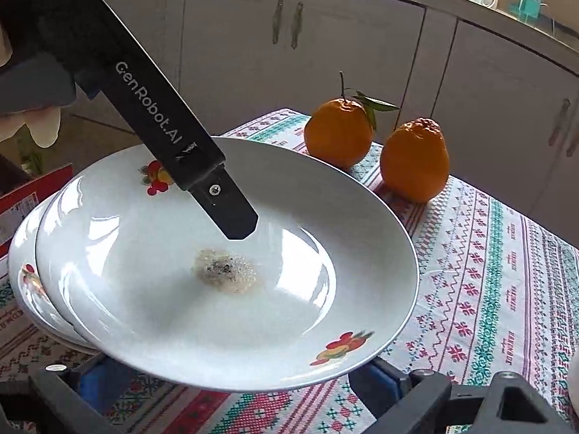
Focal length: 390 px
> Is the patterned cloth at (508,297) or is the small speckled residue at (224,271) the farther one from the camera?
patterned cloth
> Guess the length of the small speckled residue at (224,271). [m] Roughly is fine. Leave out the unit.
0.03
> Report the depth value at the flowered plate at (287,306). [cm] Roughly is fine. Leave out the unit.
16
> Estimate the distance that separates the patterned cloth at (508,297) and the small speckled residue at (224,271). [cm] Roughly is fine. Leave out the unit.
29
